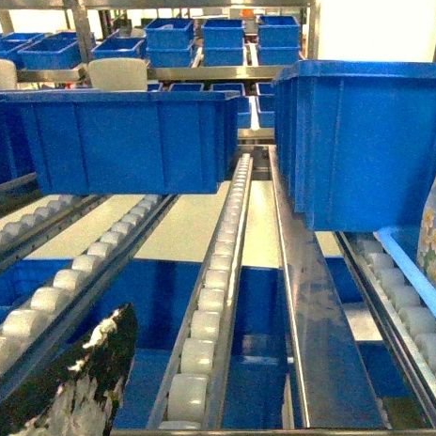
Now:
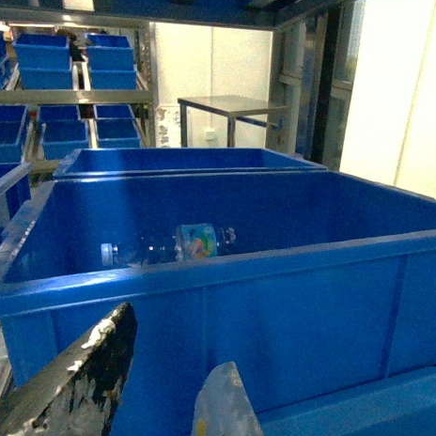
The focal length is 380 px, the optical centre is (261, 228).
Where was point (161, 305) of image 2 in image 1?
[409, 96]
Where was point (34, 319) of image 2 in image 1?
[329, 88]
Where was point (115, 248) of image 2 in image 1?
hidden
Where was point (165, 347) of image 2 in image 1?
[405, 135]
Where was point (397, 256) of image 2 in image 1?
out of view
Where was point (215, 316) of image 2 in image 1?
out of view
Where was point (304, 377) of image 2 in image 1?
out of view
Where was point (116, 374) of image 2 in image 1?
on the gripper
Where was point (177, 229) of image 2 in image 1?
hidden
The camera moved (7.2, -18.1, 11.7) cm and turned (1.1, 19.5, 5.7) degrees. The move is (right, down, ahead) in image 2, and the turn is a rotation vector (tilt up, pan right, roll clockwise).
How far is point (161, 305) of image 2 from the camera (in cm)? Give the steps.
Same point in image 1: (409, 96)
Lens distortion: small
Corrected for the turn = (409, 96) rotated by (-1.1, -19.5, -5.7) degrees = (260, 105)
Shift in y = 105 - 305 = -200 px
Pixels from centre = 105 - 228 = -123 px
Depth = (focal length × move down - pixels from centre × move ahead) / shift = (380 × (-18.1) - (-123) × 11.7) / (-200) = (-6878 - (-1439.1)) / (-200) = -5438.9 / (-200) = 27.2 cm
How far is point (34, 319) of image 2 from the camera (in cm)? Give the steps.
Same point in image 1: (329, 88)
Lens distortion: small
Corrected for the turn = (329, 88) rotated by (-1.1, -19.5, -5.7) degrees = (185, 96)
Shift in y = 96 - 319 = -223 px
Pixels from centre = 96 - 228 = -132 px
Depth = (focal length × move down - pixels from centre × move ahead) / shift = (380 × (-18.1) - (-132) × 11.7) / (-223) = (-6878 - (-1544.4)) / (-223) = -5333.6 / (-223) = 23.9 cm
